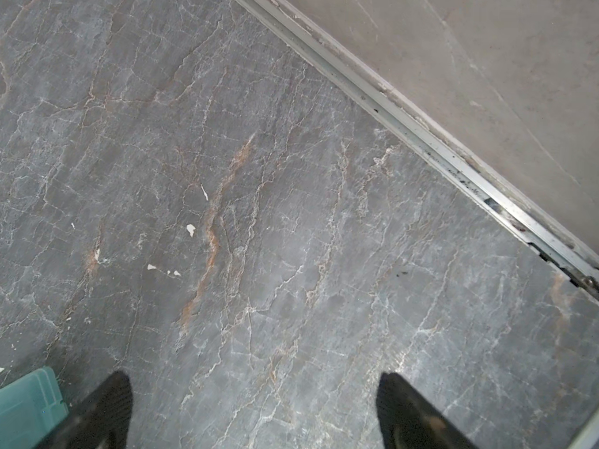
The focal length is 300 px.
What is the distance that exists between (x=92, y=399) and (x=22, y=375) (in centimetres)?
26.4

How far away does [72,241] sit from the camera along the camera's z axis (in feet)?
0.820

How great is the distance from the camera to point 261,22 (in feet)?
0.942

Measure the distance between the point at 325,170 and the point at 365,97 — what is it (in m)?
0.075

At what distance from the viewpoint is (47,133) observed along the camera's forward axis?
0.260 meters

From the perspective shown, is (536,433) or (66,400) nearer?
(66,400)

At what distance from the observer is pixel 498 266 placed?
10.73 inches

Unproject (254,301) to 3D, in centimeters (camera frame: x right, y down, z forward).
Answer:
(-4.1, 6.2, 25.5)

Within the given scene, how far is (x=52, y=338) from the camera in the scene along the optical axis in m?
0.239

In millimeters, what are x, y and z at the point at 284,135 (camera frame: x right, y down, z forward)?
(-16, -77, 274)

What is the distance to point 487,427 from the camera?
258 mm

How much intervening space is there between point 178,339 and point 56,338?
0.365ft

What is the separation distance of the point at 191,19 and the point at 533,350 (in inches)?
16.14

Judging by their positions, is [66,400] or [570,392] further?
[570,392]

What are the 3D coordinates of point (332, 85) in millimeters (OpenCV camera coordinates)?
(28, -123, 283)

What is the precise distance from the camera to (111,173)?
25.9 centimetres

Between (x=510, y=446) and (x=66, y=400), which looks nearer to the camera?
(x=66, y=400)

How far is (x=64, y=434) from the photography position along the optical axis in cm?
6.1

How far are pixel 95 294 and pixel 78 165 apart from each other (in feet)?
0.382

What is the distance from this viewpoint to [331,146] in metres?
0.276
